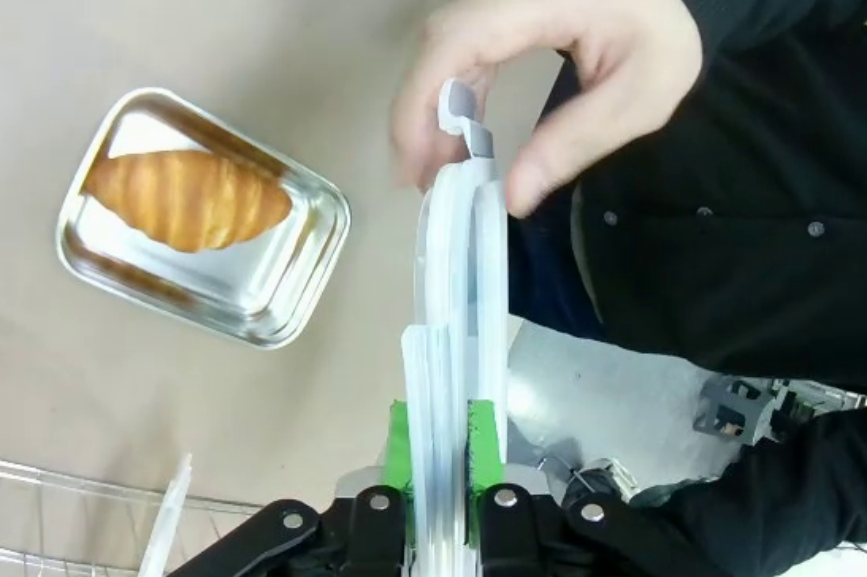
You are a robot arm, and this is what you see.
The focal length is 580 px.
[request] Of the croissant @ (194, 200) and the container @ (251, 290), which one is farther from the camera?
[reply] the container
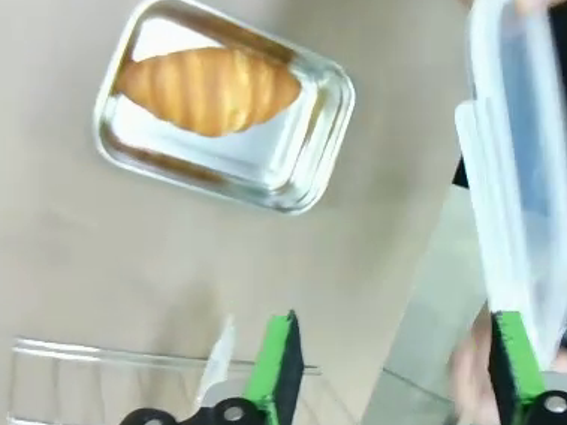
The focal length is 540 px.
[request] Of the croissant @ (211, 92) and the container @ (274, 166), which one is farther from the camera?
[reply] the container
